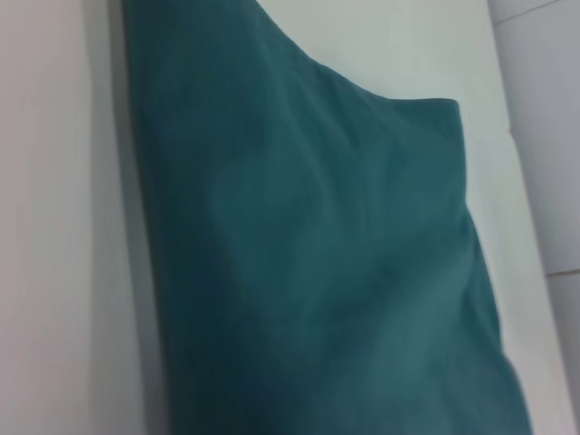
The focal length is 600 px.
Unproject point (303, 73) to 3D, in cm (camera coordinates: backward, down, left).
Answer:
(-26.9, -6.5, -0.6)

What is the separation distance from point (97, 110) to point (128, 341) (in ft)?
0.258

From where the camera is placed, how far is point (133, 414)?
0.186 metres

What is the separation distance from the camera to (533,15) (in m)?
0.859

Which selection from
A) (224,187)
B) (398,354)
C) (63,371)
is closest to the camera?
(63,371)

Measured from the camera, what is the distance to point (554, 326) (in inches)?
29.88

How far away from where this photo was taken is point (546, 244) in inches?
32.08

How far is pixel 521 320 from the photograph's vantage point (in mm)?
632

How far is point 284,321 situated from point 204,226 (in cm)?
4.2

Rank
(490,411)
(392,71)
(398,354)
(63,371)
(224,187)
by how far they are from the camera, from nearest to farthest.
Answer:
1. (63,371)
2. (224,187)
3. (398,354)
4. (490,411)
5. (392,71)

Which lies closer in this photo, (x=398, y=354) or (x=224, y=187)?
(x=224, y=187)

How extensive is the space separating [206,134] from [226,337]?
0.228 ft

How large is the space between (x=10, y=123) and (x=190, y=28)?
0.073m

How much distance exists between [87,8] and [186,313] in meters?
0.113

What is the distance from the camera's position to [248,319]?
0.630 feet

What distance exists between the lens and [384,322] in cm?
24.2

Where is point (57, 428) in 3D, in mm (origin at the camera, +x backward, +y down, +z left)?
(-164, 58, 64)

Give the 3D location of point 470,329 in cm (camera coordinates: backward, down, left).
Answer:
(-34.9, 6.5, -10.4)

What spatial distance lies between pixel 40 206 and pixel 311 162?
10.5cm

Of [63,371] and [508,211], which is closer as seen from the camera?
[63,371]

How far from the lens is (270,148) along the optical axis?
219 mm

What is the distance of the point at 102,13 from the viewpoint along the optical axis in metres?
0.217

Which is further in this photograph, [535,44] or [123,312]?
[535,44]
